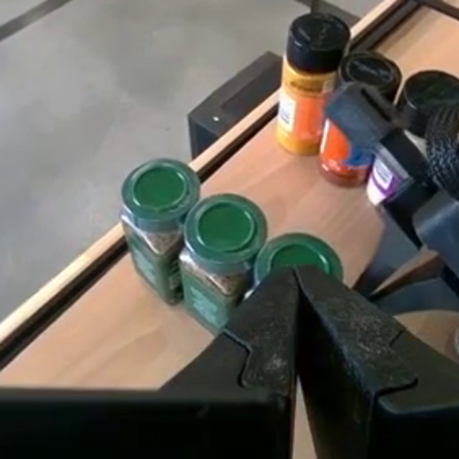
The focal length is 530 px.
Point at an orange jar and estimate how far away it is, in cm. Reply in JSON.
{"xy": [321, 34], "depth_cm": 37.3}
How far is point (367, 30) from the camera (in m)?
0.600
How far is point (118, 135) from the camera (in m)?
1.632
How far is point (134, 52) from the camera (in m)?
1.859
